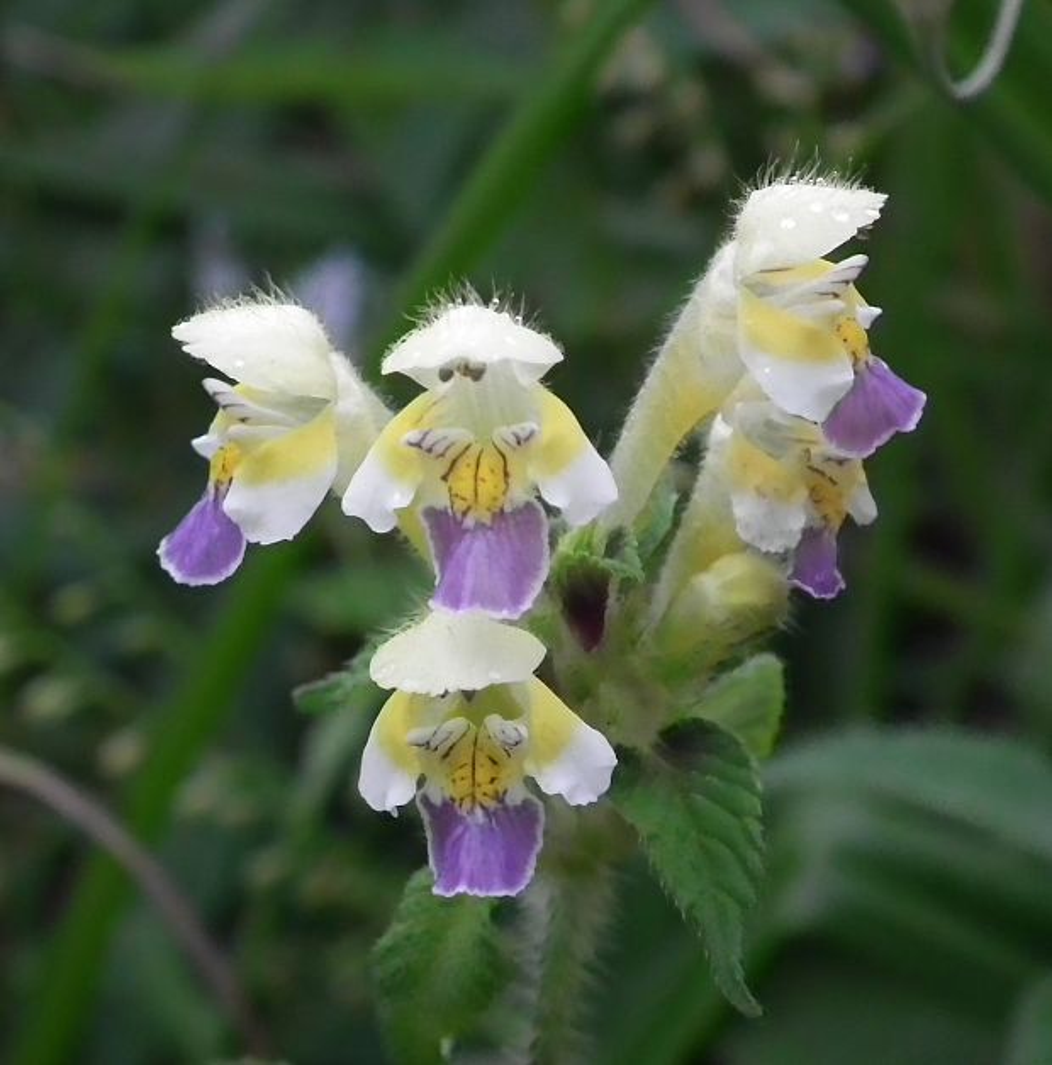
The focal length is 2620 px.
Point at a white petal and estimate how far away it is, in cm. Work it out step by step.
Position in the image: (472, 345)
Opposite edges: (392, 348), (553, 343)
Size in pixels = √((553 - 392)² + (348 - 343)²) = 161 px
True size ≈ 1.3 cm
Depth = focal length · true size / size in pixels = 2620 · 1.3 / 161 = 21.2 cm
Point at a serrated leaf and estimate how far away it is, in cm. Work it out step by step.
Position in the image: (701, 836)
Opposite edges: (677, 724), (745, 1013)
Size in pixels = √((745 - 677)² + (1013 - 724)²) = 297 px
True size ≈ 2.4 cm
Depth = focal length · true size / size in pixels = 2620 · 2.4 / 297 = 21.2 cm
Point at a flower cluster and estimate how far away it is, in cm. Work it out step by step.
Position in the image: (540, 475)
Opposite edges: (194, 584), (872, 353)
Size in pixels = √((872 - 194)² + (584 - 353)²) = 716 px
True size ≈ 5.7 cm
Depth = focal length · true size / size in pixels = 2620 · 5.7 / 716 = 20.9 cm
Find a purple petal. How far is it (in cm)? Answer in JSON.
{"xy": [482, 847], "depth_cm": 19.9}
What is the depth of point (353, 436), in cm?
22.2
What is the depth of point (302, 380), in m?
0.214
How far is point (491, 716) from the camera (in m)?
0.205
